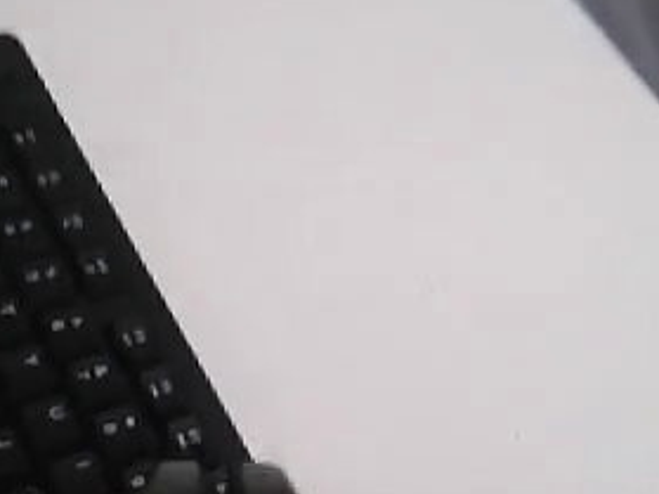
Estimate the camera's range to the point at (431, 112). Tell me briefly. About 548 millimeters from the camera.
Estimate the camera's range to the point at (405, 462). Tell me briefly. About 418 millimeters from the camera.
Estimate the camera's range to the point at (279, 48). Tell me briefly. About 528 millimeters from the camera.
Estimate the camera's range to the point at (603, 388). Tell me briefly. About 486 millimeters from the camera.
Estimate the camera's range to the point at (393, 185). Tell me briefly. About 506 millimeters from the camera.
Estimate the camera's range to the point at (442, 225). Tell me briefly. About 505 millimeters from the camera.
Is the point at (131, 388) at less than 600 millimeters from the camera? yes
